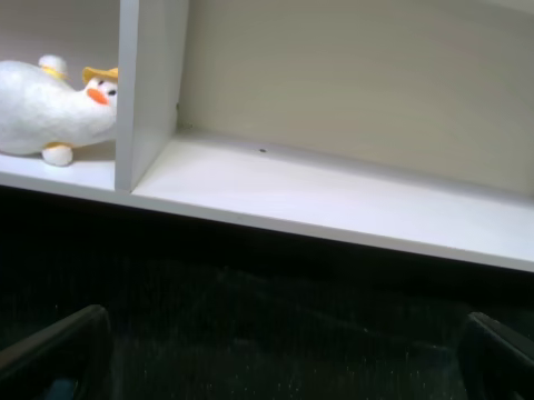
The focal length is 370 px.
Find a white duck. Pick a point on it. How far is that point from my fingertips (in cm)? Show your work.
Where the fingertips would meet: pixel (286, 315), depth ≈ 9.9 cm
White duck: pixel (33, 117), depth ≈ 28.2 cm
Ahead = object depth − fingertip depth = 28.2 − 9.9 = 18.3 cm
Right of the fingertips ≈ -19.6 cm
Down from the fingertips ≈ -9.8 cm
Total distance = √(ahead² + right² + down²) = √(18.3² + (-19.6)² + (-9.8)²) = 28.5 cm
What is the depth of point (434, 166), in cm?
52.1
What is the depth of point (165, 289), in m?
0.335
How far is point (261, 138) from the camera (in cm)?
48.6
